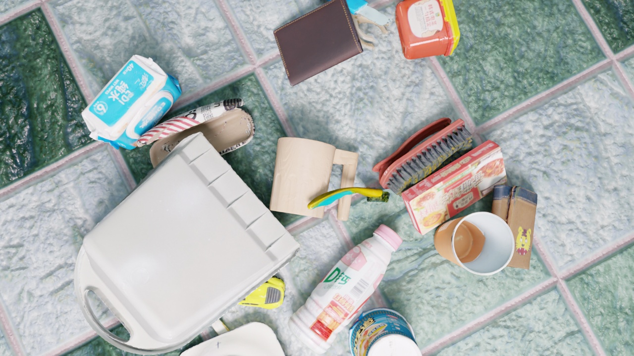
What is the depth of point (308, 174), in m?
0.613
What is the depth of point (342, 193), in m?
0.617
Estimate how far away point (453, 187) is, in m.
0.643
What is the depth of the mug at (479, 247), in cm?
62.0
